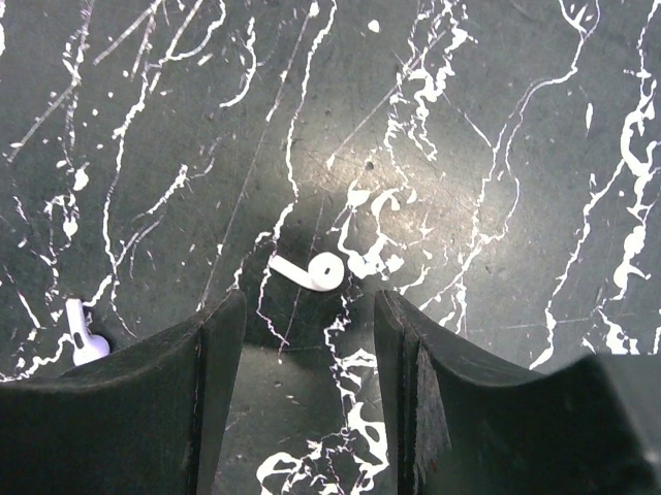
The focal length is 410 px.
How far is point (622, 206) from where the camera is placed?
18.2cm

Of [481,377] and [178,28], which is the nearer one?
[481,377]

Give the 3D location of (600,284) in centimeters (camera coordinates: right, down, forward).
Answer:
(12.4, 1.5, 18.5)

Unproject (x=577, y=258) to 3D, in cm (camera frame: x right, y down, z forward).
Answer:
(11.3, 0.3, 18.4)

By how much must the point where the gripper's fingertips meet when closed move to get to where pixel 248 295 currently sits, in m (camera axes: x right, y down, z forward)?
(-0.030, 0.003, 0.037)

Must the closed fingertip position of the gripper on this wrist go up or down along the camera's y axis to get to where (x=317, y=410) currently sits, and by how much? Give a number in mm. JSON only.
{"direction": "down", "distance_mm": 59}

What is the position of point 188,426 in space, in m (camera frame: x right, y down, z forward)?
(-0.030, 0.037, 0.085)

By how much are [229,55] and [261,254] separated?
0.088 metres

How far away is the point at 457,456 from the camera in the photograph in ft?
0.209

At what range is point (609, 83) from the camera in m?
0.177

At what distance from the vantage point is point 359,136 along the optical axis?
0.588 ft

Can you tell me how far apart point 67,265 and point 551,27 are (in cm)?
24.1

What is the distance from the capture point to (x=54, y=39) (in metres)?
0.176

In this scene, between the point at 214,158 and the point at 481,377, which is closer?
the point at 481,377

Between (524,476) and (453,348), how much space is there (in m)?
0.041

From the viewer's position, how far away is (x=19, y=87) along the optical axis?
0.583 ft

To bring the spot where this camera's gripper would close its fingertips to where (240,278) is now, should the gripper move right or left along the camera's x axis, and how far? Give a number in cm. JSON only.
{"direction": "left", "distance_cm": 3.3}

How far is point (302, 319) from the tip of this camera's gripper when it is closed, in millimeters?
41

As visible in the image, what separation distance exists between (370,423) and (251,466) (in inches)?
2.41

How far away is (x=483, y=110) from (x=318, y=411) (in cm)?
15.7

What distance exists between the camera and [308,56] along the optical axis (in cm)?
17.6

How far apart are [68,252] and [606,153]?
0.248m

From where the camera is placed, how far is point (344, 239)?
184 mm

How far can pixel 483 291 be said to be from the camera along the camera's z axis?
0.186 metres

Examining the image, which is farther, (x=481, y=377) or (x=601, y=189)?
(x=601, y=189)
